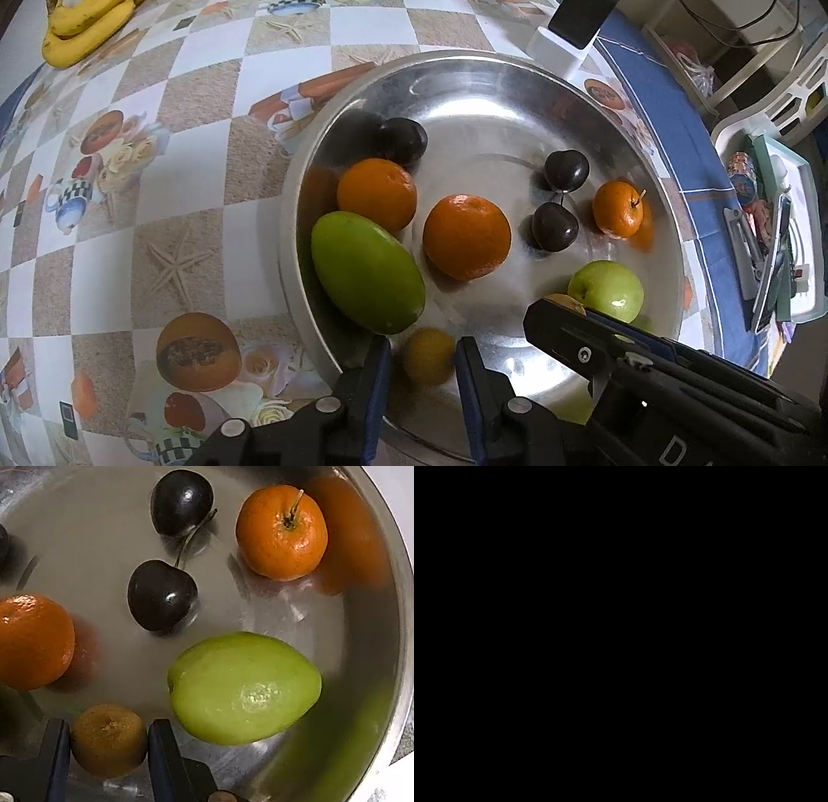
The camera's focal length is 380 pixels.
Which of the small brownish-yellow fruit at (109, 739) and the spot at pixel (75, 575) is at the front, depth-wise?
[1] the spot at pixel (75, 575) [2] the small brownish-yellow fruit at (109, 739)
2
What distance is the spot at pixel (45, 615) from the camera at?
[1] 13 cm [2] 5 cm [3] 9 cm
1
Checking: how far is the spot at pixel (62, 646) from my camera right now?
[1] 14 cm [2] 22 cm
1
